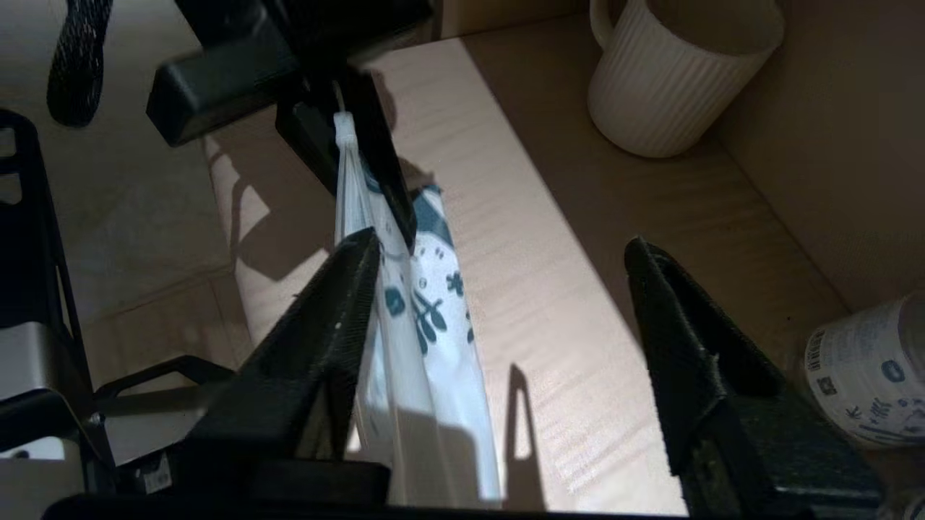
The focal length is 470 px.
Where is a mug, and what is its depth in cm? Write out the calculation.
Location: (672, 72)
Opposite edges: (591, 79), (750, 79)
Apparent span = 750 - 591 = 159 px
Actual span ≈ 10.0 cm
Distance from the camera = focal length × actual span / apparent span = 470 × 10.0 / 159 = 29.6 cm
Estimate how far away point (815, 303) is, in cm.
30.8
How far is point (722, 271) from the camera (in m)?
0.310
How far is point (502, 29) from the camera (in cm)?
38.7
